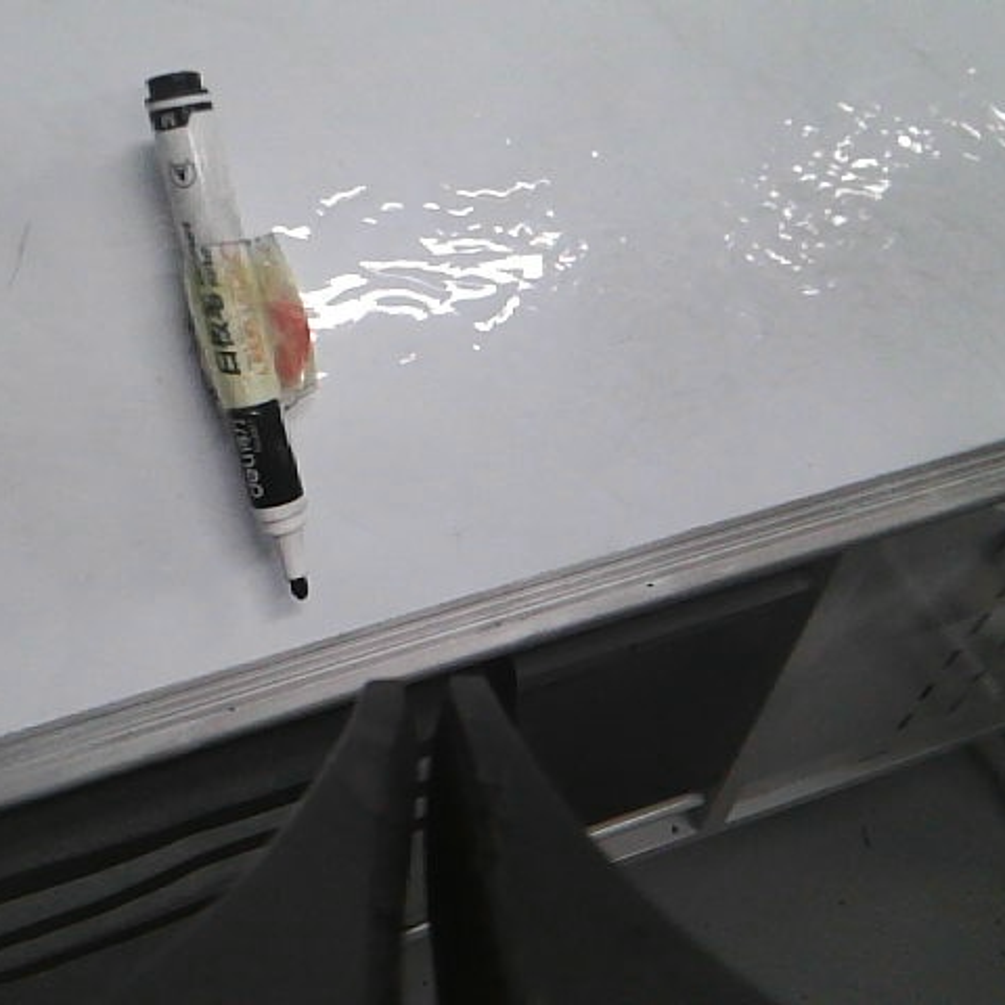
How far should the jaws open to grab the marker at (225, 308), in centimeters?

~1.6 centimeters

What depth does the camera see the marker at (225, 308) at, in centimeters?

~25.2 centimeters

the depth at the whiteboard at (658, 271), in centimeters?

~30.5 centimeters

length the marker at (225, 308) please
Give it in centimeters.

~12.7 centimeters

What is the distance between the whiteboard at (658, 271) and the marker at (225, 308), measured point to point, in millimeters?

~131 millimeters

